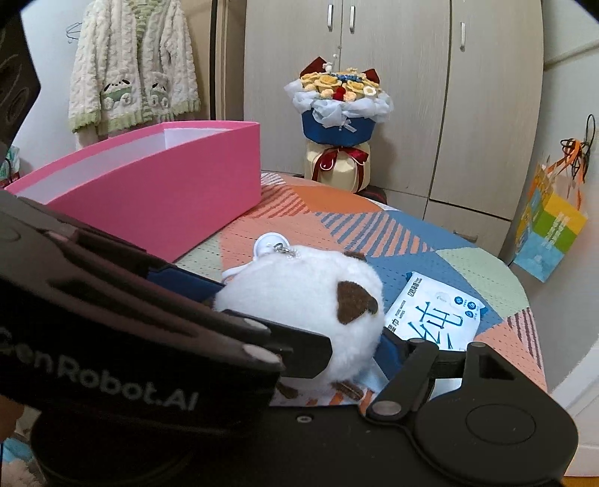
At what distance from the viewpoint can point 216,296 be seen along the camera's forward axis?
0.133 meters

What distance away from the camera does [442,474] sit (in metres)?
0.035

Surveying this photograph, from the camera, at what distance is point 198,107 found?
965mm

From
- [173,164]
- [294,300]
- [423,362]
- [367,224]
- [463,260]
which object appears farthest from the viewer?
[367,224]

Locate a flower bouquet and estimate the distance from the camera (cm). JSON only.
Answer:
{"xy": [341, 120], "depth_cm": 59.7}

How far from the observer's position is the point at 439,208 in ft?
2.904

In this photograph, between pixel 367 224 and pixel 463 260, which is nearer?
pixel 463 260

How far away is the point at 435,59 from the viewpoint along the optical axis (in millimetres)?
616

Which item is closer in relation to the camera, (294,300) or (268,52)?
(294,300)

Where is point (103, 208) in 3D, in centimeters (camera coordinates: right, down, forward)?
(-14.8, -4.2, 16.6)

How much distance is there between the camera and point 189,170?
0.236 m

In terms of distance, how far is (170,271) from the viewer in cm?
12.5

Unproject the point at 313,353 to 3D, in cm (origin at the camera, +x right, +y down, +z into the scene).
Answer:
(0.4, 3.2, 9.9)

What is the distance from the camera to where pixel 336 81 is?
1.885ft

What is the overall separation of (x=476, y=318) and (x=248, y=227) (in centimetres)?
25.6

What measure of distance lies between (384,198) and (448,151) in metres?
0.280

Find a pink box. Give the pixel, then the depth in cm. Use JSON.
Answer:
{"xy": [157, 191], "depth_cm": 21.1}

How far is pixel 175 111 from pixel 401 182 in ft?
3.023

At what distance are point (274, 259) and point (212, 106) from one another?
807mm
